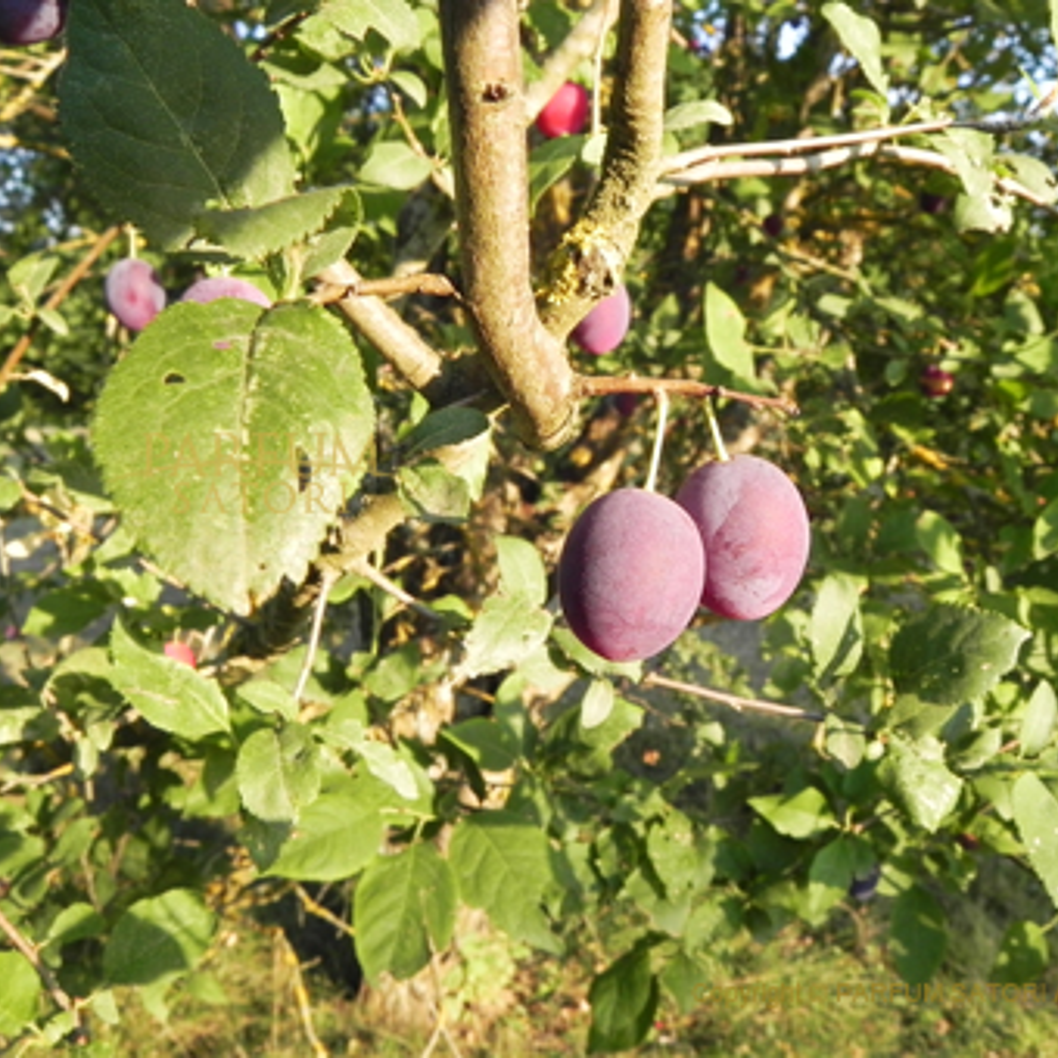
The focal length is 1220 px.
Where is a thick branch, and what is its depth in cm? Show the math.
Pixel: (384, 328)
Edge pixels: (328, 269), (430, 381)
Apparent size = √((430 - 328)² + (381 - 269)²) = 151 px
Physical size ≈ 3.9 cm
Distance from the camera = focal length × physical size / apparent size = 1220 × 3.9 / 151 = 31.5 cm
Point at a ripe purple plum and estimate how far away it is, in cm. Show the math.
Pixel: (630, 574)
Edge pixels: (614, 661), (645, 493)
Apparent size = √((645 - 614)² + (661 - 493)²) = 171 px
Physical size ≈ 4.6 cm
Distance from the camera = focal length × physical size / apparent size = 1220 × 4.6 / 171 = 32.8 cm
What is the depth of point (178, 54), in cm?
23.4
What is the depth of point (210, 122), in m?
0.233
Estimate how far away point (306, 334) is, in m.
0.212
